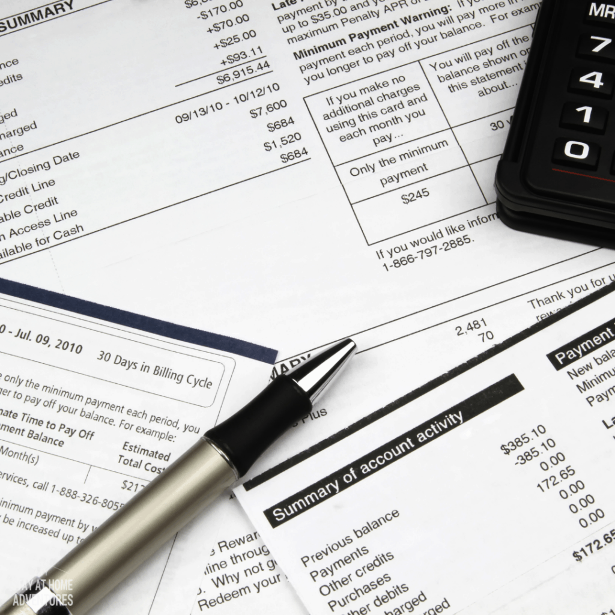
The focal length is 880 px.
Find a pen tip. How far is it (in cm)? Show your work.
Pixel: (323, 367)
Edges: (300, 387), (354, 342)
Apparent size = √((354 − 300)² + (387 − 342)²) = 70 px
Actual size ≈ 1.7 cm
Distance from the camera = focal length × actual size / apparent size = 880 × 1.7 / 70 = 21.4 cm
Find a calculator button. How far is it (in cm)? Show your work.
Pixel: (576, 153)
Edges: (553, 149), (598, 157)
Apparent size = √((598 − 553)² + (157 − 149)²) = 46 px
Actual size ≈ 1.1 cm
Distance from the camera = focal length × actual size / apparent size = 880 × 1.1 / 46 = 21.0 cm
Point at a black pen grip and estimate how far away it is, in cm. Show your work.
Pixel: (260, 421)
Edges: (224, 453), (301, 388)
Apparent size = √((301 − 224)² + (453 − 388)²) = 101 px
Actual size ≈ 2.3 cm
Distance from the camera = focal length × actual size / apparent size = 880 × 2.3 / 101 = 20.0 cm
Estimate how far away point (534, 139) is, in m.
0.219
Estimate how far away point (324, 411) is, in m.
0.216
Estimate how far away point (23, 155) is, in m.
0.239
